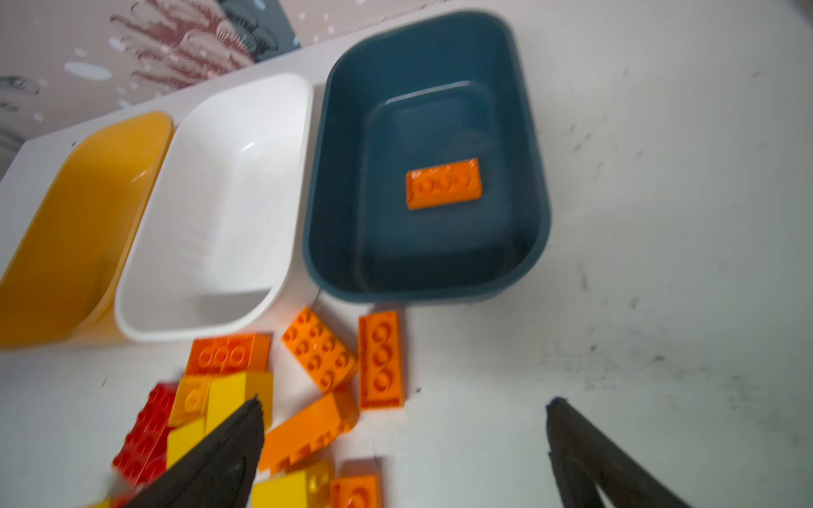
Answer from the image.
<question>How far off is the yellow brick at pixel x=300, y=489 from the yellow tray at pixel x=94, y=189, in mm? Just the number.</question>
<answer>424</answer>
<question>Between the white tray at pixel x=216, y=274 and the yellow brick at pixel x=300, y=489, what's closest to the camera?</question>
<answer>yellow brick</answer>
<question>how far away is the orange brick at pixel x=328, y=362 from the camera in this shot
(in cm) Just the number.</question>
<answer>21.6</answer>
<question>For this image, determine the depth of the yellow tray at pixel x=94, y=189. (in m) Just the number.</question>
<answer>0.355</answer>
